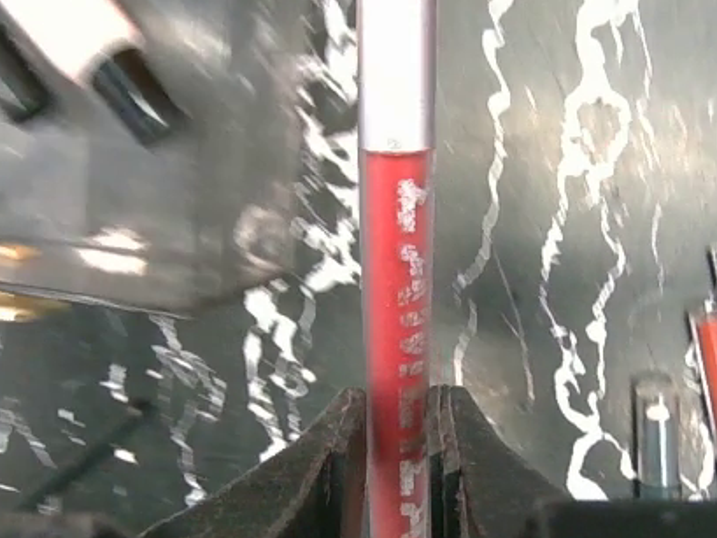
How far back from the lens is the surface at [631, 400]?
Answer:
Roughly 265 mm from the viewpoint.
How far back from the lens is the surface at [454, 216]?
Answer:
Roughly 279 mm from the viewpoint.
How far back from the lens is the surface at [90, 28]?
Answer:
Roughly 203 mm from the viewpoint.
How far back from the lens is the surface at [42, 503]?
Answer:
Roughly 332 mm from the viewpoint.
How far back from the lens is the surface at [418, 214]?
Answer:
Roughly 123 mm from the viewpoint.
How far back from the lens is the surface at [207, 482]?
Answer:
Roughly 317 mm from the viewpoint.
